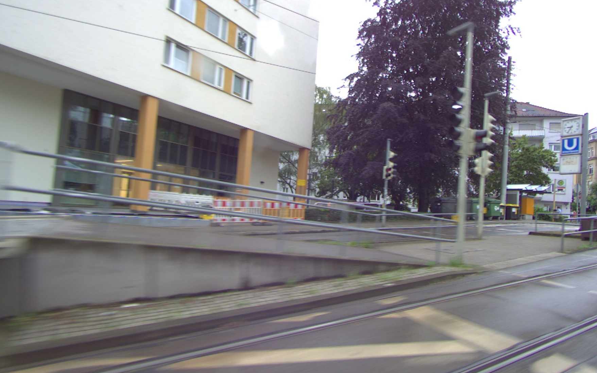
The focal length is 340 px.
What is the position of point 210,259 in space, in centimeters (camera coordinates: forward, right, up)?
(535, -140, -111)

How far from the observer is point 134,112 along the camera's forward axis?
17.2 metres

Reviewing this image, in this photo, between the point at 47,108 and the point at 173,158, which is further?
the point at 173,158

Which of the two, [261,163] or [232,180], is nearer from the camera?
[232,180]

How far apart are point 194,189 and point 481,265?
18090 millimetres

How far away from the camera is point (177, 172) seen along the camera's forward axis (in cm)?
2120

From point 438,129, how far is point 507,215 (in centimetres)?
936

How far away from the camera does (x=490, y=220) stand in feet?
69.9

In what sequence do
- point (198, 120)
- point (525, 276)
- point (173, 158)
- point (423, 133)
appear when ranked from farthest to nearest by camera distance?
point (423, 133)
point (173, 158)
point (198, 120)
point (525, 276)

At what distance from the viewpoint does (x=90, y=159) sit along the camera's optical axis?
653 inches

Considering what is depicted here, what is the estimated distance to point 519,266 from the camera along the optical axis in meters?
7.71

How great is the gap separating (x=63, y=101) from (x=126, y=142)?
3.31 meters

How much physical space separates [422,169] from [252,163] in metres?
12.4

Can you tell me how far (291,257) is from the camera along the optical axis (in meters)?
5.08

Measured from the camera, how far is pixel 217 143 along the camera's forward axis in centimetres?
2299

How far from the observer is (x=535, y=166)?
3952 cm

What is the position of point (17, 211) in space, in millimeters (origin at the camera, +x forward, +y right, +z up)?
(14358, -11919, -1018)

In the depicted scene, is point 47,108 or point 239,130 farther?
point 239,130

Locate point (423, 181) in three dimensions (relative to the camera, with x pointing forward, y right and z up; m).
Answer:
(23.71, 8.86, 0.31)

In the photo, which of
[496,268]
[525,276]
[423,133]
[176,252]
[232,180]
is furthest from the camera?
[232,180]

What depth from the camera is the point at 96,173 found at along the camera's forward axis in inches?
691

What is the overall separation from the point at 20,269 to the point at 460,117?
7873 mm

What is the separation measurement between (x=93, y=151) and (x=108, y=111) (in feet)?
7.33
